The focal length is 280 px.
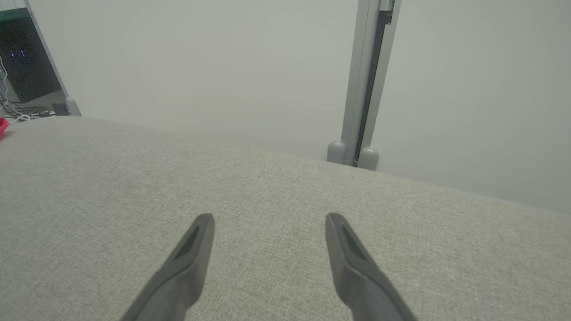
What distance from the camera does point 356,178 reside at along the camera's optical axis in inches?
11.60

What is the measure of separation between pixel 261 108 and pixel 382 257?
0.535m

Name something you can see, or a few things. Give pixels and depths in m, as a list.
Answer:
- post (361, 83): 0.569 m

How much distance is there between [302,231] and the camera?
21.0cm

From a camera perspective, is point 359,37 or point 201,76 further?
point 201,76

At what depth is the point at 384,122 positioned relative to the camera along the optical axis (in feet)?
1.899

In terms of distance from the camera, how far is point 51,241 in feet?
0.630

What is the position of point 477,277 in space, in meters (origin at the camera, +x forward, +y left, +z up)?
(0.179, -0.126, -0.076)

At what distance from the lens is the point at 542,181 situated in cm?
50.5

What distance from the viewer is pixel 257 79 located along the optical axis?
25.34 inches

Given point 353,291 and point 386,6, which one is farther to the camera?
point 386,6

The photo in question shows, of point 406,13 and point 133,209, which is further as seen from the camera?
point 406,13

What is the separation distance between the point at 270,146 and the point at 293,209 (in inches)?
19.38

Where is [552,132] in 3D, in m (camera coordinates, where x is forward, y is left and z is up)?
(0.471, -0.429, 0.045)

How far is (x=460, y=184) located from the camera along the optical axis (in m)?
0.569

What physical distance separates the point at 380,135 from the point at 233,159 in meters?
0.376

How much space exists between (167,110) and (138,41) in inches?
7.19

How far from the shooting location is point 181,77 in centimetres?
72.4
